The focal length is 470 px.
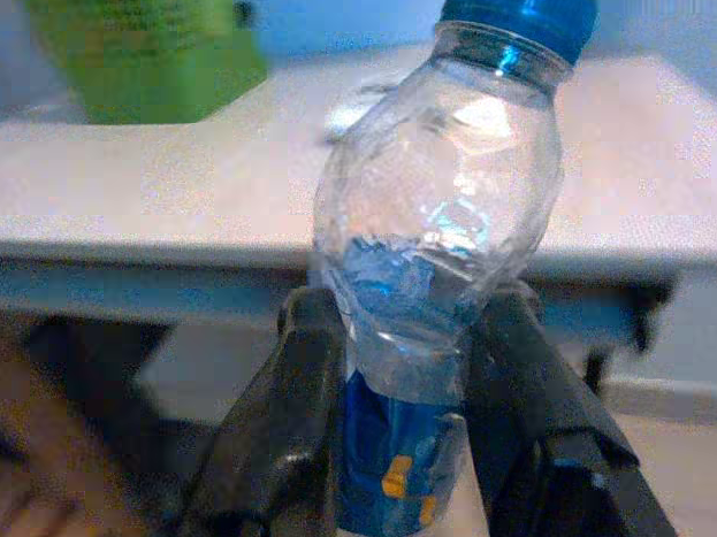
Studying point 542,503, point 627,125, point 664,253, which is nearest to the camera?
point 542,503

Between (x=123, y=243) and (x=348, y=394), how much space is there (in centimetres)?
23.5

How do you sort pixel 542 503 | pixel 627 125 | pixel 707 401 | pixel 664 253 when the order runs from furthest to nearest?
1. pixel 707 401
2. pixel 627 125
3. pixel 664 253
4. pixel 542 503

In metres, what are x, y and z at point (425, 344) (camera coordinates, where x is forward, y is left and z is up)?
(0.082, -0.012, -0.013)

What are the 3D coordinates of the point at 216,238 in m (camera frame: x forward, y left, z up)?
(0.260, 0.078, 0.017)

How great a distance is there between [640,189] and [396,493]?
22.8 cm

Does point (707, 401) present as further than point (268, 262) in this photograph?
Yes

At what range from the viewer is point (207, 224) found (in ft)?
0.896

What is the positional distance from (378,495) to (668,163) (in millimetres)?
270

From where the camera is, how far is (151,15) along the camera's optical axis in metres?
0.392

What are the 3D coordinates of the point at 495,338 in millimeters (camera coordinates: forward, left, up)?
(73, -22, -11)

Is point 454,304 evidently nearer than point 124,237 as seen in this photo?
Yes

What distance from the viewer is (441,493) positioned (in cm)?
9.4

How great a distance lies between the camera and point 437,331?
0.268 feet

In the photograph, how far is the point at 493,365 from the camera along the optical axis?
7.1 cm

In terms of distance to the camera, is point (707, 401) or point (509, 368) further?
point (707, 401)

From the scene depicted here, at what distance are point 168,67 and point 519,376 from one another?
1.459 feet

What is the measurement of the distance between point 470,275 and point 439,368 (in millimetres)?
17

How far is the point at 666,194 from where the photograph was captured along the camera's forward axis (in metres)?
0.240

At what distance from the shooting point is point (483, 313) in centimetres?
7.9

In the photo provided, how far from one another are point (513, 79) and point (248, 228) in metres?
0.210

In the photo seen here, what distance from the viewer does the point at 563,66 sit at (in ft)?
0.231

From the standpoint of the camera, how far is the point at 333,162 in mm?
89
